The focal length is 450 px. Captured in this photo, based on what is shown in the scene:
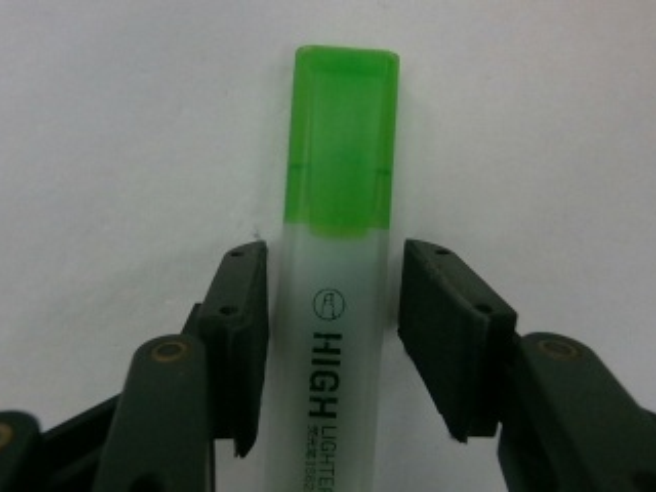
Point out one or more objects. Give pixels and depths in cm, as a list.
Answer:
- green highlighter [337,267]: 10.0 cm

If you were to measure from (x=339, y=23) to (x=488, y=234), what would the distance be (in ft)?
0.212

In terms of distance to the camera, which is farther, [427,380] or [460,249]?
[460,249]

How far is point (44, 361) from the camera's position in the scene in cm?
10.6

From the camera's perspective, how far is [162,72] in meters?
0.108

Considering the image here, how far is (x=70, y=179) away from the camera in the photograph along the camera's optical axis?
10.6 cm

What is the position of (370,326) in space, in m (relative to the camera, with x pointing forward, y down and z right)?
(0.101, 0.018, 0.009)

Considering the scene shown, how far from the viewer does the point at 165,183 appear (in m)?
0.108

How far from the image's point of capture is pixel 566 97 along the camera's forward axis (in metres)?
0.115

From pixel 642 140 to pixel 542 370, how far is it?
0.281 ft

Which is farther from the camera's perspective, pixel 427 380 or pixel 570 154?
pixel 570 154

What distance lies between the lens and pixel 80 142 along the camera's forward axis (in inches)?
4.18

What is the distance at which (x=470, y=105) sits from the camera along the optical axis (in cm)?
11.4

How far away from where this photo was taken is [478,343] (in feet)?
0.230

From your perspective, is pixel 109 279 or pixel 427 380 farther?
pixel 109 279

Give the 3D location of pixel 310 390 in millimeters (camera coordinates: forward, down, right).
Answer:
(99, 32, -4)

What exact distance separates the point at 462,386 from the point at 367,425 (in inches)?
1.50

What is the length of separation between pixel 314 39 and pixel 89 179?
0.216 ft
